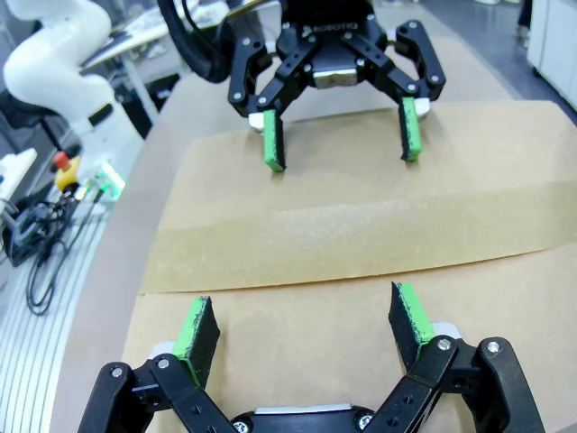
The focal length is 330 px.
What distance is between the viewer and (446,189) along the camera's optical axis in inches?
7.39

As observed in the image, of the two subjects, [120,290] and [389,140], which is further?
[120,290]

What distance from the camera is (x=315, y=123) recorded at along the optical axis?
256 millimetres

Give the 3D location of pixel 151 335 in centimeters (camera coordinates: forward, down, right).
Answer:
(15.1, 5.7, -7.1)

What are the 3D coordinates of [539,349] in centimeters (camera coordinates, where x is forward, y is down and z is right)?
(10.6, 5.6, 11.0)

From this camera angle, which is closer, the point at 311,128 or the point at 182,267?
the point at 182,267

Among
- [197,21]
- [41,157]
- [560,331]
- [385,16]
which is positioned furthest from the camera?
[385,16]

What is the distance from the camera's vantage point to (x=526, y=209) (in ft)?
0.538

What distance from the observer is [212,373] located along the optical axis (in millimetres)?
145

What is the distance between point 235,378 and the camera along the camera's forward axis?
140 millimetres

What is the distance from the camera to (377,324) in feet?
0.479

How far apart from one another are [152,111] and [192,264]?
1.809m

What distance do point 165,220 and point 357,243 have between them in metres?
0.123

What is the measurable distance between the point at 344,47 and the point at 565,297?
0.210m

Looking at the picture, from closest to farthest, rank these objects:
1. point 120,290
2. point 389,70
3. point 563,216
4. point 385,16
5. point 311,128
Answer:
point 563,216, point 389,70, point 311,128, point 120,290, point 385,16

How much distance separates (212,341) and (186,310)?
0.036m

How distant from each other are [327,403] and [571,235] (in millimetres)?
157

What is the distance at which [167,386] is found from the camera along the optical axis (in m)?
0.084

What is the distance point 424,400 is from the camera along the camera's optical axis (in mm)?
71

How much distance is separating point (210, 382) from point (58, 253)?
63.3 centimetres

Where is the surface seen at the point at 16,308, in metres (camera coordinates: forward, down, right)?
(0.516, 0.186, -0.591)

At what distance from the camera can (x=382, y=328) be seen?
5.54 inches

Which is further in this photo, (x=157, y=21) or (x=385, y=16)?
(x=385, y=16)
